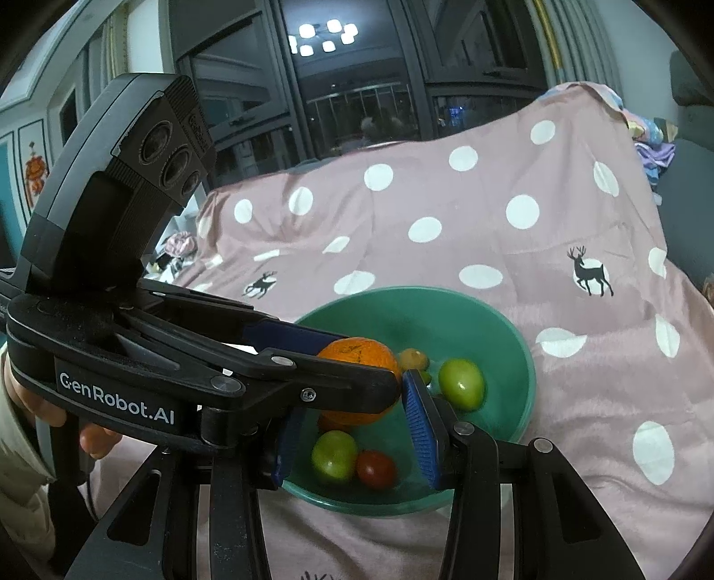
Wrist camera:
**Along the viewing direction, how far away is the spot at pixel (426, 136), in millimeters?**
1030 millimeters

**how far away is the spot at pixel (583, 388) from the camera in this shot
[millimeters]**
190 millimeters

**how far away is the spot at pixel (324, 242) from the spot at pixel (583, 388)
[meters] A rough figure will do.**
0.59 meters

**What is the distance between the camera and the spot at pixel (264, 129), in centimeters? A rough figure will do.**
111 centimeters

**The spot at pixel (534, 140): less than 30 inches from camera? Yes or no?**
Yes

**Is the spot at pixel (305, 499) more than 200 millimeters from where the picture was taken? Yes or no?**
No

